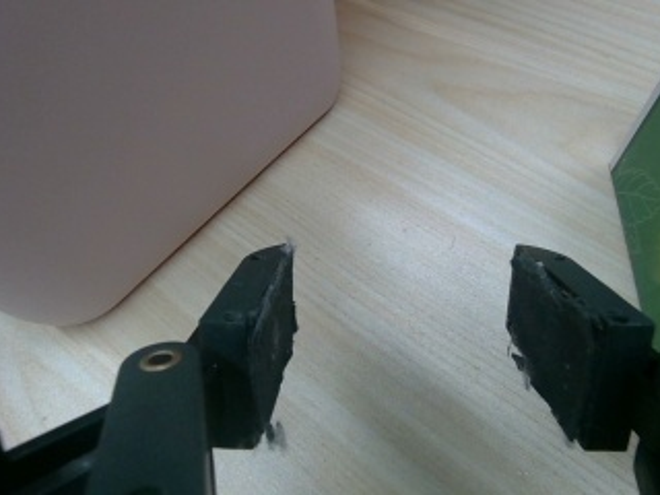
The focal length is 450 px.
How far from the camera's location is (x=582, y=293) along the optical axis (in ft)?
0.237

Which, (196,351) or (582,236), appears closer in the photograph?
(196,351)

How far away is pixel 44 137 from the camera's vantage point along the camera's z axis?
0.349 ft

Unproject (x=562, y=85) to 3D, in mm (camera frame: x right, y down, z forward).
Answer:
(97, -67, 179)

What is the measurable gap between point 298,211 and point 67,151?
74mm

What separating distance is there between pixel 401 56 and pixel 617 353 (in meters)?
0.170

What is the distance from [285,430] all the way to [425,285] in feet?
0.199

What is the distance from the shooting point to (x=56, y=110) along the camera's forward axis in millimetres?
105

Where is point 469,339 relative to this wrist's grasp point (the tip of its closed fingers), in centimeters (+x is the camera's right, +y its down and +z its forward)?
(2.5, 2.1, 2.2)

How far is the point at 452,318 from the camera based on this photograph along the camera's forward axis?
0.137 m

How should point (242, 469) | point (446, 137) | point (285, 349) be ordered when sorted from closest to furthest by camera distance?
point (285, 349), point (242, 469), point (446, 137)

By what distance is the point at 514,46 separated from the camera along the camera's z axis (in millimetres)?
194

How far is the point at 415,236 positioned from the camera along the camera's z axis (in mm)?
153

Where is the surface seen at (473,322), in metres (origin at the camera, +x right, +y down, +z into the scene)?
(0.044, 0.023, 0.135)

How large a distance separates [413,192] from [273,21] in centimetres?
7.3

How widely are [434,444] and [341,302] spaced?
5.0 cm

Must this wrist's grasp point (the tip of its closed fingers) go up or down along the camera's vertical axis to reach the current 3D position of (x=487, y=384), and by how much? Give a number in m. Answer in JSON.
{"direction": "down", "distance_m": 0.033}

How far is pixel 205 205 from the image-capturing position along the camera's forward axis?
0.521 ft

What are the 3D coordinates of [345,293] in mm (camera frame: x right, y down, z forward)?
(5, 15, 146)

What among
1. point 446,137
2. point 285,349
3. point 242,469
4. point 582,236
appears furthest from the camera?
point 446,137

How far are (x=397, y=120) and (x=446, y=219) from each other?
2.00 inches

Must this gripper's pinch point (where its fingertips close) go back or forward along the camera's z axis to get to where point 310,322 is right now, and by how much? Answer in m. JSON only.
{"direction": "forward", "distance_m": 0.031}

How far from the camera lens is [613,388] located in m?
0.067

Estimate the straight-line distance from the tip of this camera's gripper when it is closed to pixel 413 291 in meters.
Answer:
0.034

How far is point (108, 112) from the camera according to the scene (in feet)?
0.377

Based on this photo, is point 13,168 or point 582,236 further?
point 582,236
